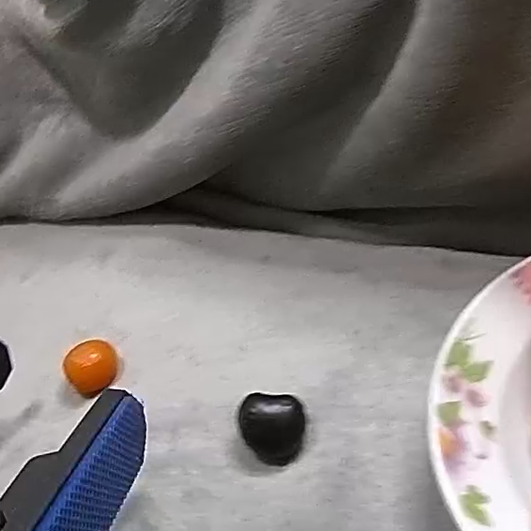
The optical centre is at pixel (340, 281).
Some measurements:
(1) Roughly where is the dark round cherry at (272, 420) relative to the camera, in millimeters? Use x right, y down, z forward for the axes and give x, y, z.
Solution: (-29, 67, 213)
